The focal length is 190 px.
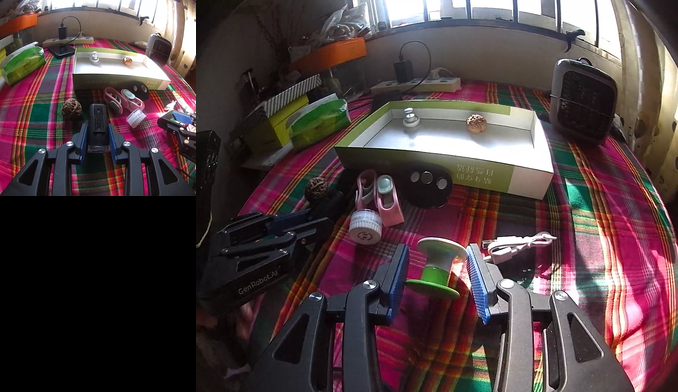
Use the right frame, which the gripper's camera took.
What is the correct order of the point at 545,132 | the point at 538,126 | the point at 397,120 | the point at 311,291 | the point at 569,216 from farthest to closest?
the point at 397,120
the point at 545,132
the point at 538,126
the point at 569,216
the point at 311,291

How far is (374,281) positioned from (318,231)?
0.300ft

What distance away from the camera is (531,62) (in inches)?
14.73

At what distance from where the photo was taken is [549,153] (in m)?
0.147

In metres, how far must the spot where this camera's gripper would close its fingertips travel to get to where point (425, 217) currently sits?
0.039

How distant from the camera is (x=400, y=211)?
0.149 metres

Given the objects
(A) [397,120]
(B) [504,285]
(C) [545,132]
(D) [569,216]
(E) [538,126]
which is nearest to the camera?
(B) [504,285]

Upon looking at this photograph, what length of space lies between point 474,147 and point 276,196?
29.9 centimetres

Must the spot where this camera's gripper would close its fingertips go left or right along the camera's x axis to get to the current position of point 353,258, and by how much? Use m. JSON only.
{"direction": "left", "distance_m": 0.069}

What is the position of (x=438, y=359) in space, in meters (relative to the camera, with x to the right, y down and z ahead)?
(0.002, 0.098, 0.085)

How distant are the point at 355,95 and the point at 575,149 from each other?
0.620 meters

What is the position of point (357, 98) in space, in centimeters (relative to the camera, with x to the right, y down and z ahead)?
(-24.5, -32.9, 48.1)

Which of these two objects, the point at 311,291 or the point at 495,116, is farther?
the point at 495,116

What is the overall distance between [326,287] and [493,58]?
24.83 inches

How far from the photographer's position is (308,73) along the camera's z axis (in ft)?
1.222

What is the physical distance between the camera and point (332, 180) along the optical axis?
0.208 meters

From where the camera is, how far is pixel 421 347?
0.091m

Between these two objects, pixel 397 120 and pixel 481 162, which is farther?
pixel 397 120

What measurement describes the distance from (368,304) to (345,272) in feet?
0.259

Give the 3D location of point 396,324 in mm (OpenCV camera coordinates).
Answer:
(-26, 82, 102)

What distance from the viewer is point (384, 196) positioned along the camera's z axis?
0.512 ft

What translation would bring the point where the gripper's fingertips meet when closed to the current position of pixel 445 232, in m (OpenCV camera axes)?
(0.007, -0.012, 0.019)

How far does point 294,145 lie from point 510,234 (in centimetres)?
38.2

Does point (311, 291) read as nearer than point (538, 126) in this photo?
Yes

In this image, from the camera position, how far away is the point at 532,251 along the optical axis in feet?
0.420

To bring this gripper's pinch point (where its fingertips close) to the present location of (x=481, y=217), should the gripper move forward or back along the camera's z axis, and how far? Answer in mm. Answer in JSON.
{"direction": "forward", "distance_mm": 25}

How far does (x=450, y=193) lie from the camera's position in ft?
0.520
